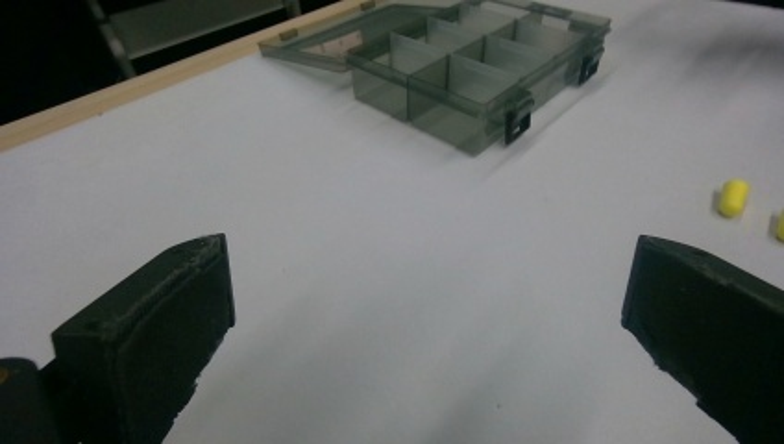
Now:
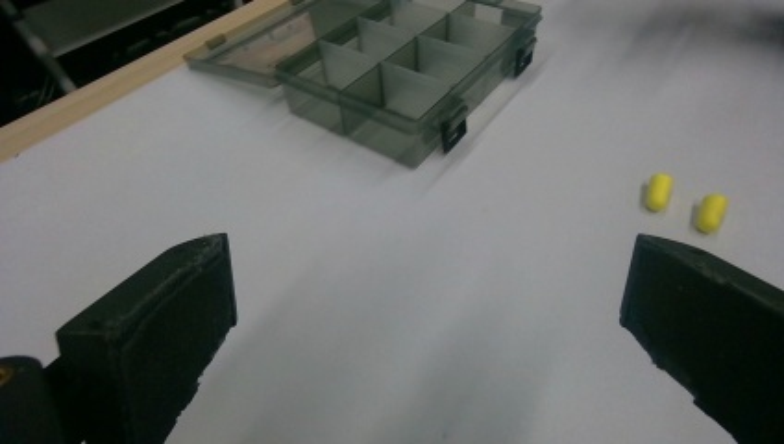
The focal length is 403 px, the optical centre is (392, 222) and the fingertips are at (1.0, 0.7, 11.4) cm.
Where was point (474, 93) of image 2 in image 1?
[540, 90]
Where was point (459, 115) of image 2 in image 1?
[526, 107]
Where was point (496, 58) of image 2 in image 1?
[564, 60]
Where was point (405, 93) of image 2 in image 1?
[471, 85]
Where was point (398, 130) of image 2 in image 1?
[464, 113]
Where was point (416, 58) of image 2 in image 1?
[483, 57]
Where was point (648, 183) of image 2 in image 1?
[721, 189]
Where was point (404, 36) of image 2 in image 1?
[472, 35]
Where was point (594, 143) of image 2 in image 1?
[660, 149]
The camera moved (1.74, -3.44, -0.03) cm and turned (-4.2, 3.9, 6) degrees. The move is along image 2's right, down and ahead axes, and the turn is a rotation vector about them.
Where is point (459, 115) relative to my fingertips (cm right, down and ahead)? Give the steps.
In image 1: (526, 107)
Lens distortion: small
Corrected for the turn = (526, 107) rotated by (4.2, -3.9, -6) degrees = (485, 65)
Parallax in y = 65 − 115 = -50 px
Pixels from centre = 65 − 222 = -157 px
Depth = (focal length × move down − pixels from centre × move ahead) / parallax = (403 × (-3.44) − (-157) × (-0.03)) / (-50) = (-1386.32 − 4.71) / (-50) = -1391.03 / (-50) = 27.8 cm
Right of the camera = (x − centre x) × depth / focal length = (459 − 392) × 27.8 / 403 = 4.6 cm
Down from the camera = (y − centre y) × depth / focal length = (115 − 222) × 27.8 / 403 = -7.4 cm
Offset = (right, down, depth) − fingertips = (4.6, -7.4, 27.8) − (1.0, 0.7, 11.4) = (3.6, -8.1, 16.4) cm
If I closed now, would that point be between the fingertips? no
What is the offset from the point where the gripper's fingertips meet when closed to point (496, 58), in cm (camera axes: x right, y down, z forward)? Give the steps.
In image 1: (564, 60)
Lens distortion: small
Corrected for the turn = (564, 60) rotated by (4.2, -3.9, -6) degrees = (518, 13)
Parallax in y = 13 − 58 = -45 px
Pixels from centre = 13 − 222 = -209 px
Depth = (focal length × move down − pixels from centre × move ahead) / parallax = (403 × (-3.44) − (-209) × (-0.03)) / (-45) = (-1386.32 − 6.27) / (-45) = -1392.59 / (-45) = 30.9 cm
Right of the camera = (x − centre x) × depth / focal length = (496 − 392) × 30.9 / 403 = 8.0 cm
Down from the camera = (y − centre y) × depth / focal length = (58 − 222) × 30.9 / 403 = -12.6 cm
Offset = (right, down, depth) − fingertips = (8.0, -12.6, 30.9) − (1.0, 0.7, 11.4) = (7.0, -13.3, 19.5) cm
If I closed now, would that point be between the fingertips? no
